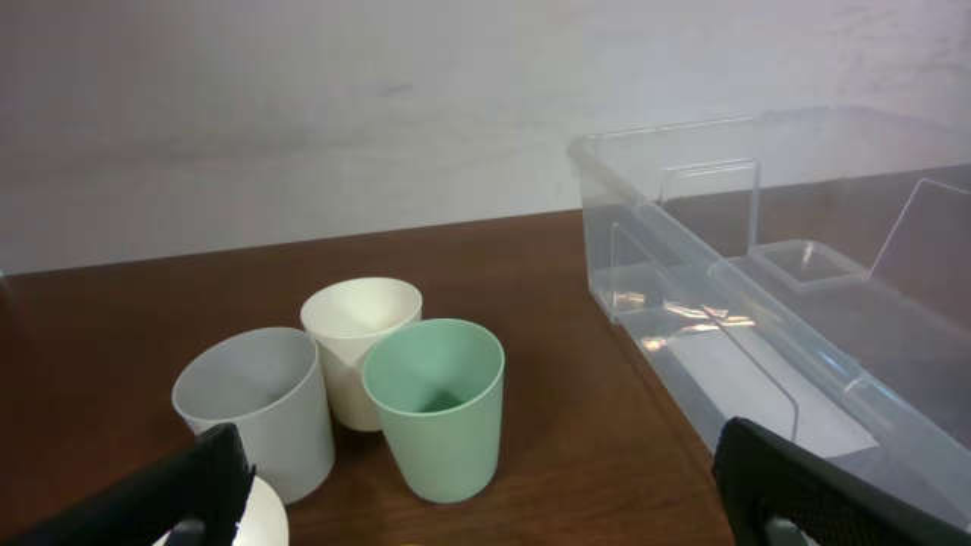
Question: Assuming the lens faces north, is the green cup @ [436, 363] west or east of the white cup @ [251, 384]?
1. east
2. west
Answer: 1. east

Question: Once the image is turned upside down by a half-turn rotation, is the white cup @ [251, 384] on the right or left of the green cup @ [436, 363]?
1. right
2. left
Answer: 1. right

